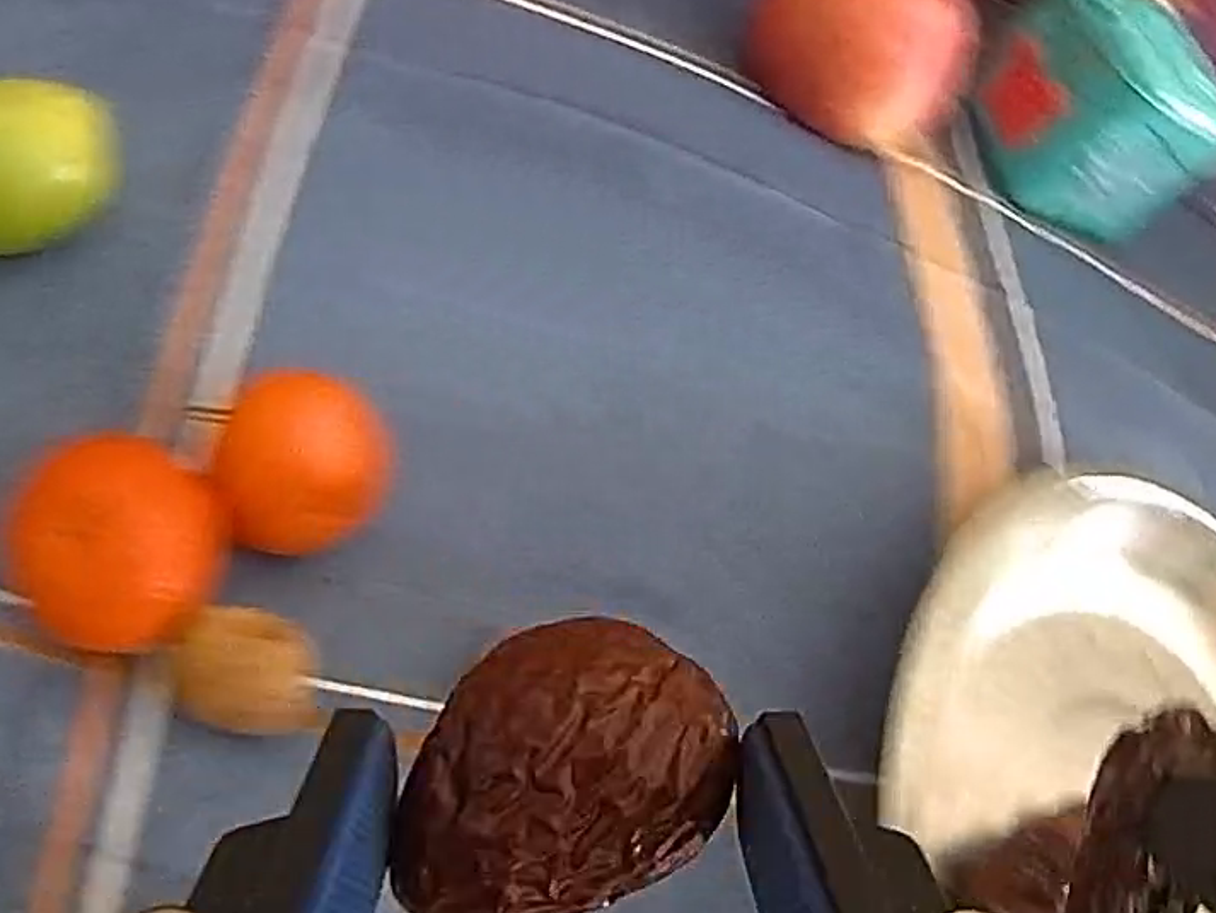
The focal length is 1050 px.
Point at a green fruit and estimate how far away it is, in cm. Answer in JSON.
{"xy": [0, 166], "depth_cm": 19.3}
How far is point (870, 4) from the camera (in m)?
0.301
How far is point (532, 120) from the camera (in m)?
0.289
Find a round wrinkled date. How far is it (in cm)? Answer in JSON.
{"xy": [579, 767], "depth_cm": 11.2}
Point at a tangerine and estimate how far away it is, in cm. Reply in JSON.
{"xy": [113, 536], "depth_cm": 16.9}
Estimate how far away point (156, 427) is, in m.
0.211
